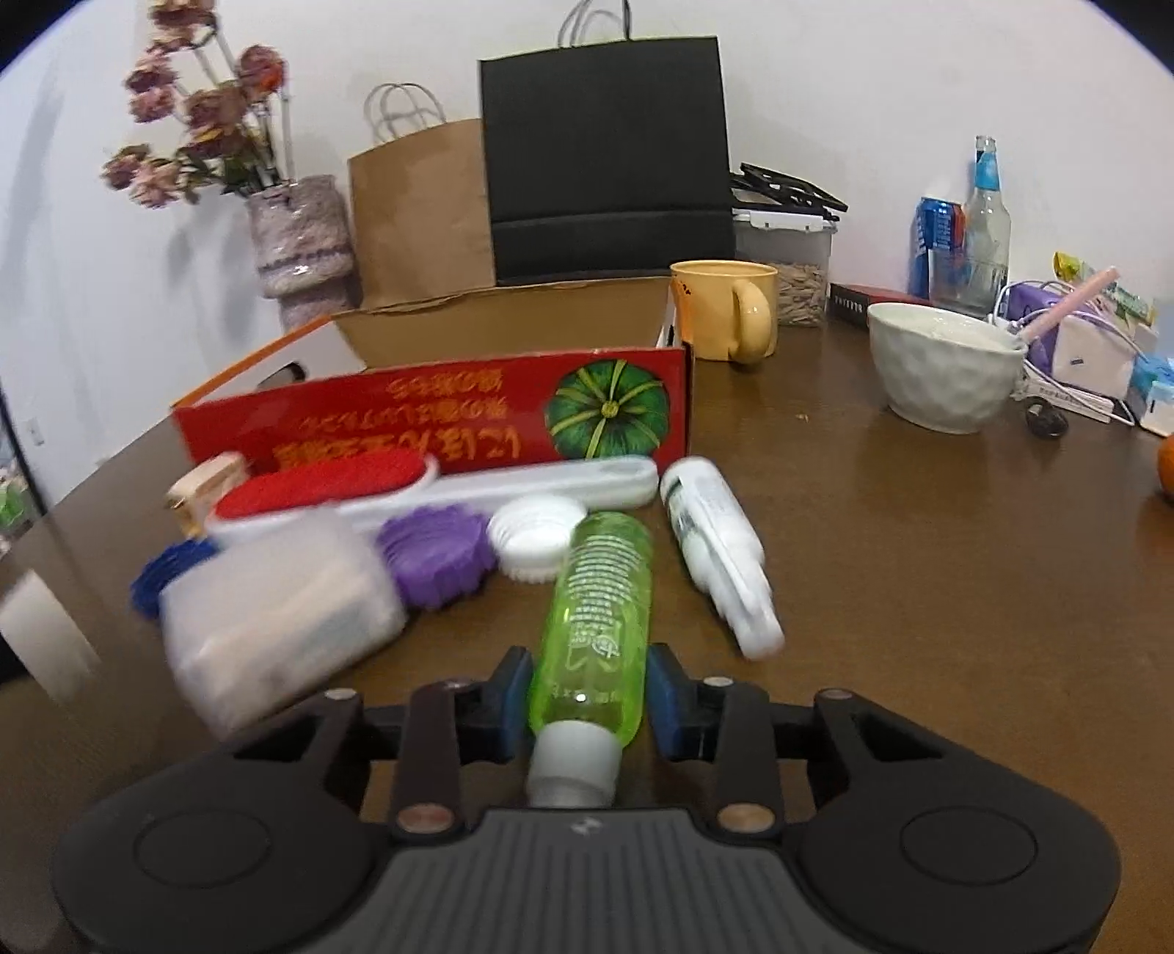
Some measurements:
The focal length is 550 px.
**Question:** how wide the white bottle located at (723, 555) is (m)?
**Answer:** 0.028 m.

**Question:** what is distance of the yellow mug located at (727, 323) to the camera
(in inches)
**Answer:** 16.4 in.

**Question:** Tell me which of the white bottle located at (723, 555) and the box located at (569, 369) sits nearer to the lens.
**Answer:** The white bottle.

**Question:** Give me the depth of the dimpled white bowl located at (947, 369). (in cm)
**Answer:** 27.3 cm.

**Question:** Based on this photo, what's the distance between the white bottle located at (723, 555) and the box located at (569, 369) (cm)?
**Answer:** 12.2 cm.

